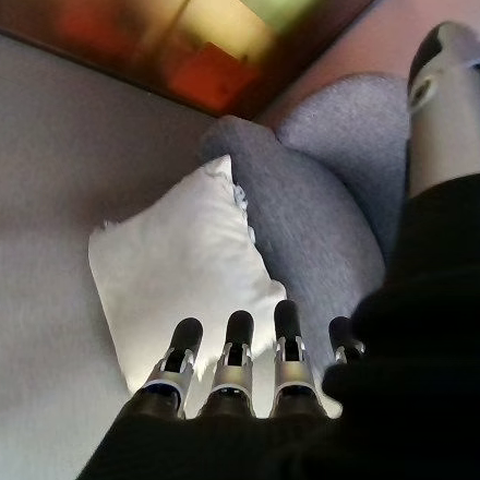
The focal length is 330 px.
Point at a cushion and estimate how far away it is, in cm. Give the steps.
Location: (183, 260)
Opposite edges: (104, 309), (256, 248)
Apparent size = √((256 - 104)² + (309 - 248)²) = 164 px
Real size ≈ 35.2 cm
Distance from the camera = focal length × real size / apparent size = 330 × 35.2 / 164 = 70.8 cm
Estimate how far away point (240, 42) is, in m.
1.249
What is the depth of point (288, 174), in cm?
84.1
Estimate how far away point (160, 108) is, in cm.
123.4
